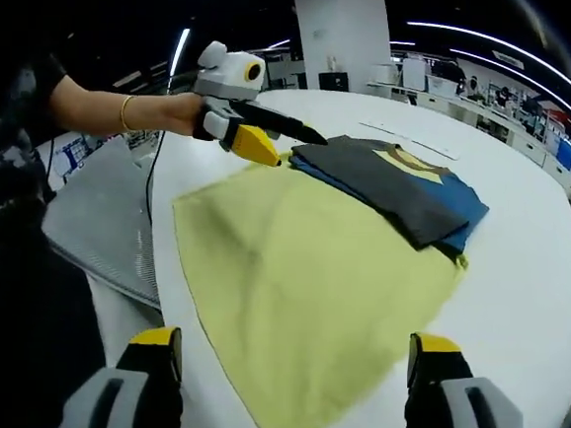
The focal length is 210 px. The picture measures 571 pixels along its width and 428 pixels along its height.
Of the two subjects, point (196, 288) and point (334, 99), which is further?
point (334, 99)

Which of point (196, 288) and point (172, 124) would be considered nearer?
point (196, 288)

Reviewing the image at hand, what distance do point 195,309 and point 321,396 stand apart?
13.8 centimetres

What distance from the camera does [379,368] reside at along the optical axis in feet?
0.356

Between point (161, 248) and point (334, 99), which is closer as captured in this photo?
point (161, 248)

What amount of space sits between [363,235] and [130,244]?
11.96 inches

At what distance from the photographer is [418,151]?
377mm

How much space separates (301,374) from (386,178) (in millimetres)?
280

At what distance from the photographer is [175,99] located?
21.9 centimetres

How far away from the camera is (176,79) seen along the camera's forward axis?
15.026ft

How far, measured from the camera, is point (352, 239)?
0.210 metres

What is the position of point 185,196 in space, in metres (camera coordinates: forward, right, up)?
(0.341, -0.178, 0.034)

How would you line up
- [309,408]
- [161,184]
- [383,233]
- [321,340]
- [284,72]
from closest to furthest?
[309,408]
[321,340]
[383,233]
[161,184]
[284,72]

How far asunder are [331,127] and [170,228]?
46.0cm

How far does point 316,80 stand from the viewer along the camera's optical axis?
2667mm

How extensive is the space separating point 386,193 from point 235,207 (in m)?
0.208

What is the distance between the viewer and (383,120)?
56.7cm

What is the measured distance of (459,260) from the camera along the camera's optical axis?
0.524 feet

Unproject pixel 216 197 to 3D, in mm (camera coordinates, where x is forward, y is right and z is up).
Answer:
(316, -108, 27)

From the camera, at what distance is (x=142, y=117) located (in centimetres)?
22.2

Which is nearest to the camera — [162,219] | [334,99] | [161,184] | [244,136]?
[244,136]

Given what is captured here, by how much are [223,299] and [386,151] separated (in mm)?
383

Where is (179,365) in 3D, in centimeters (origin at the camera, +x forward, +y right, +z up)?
(7.2, -5.3, -7.2)
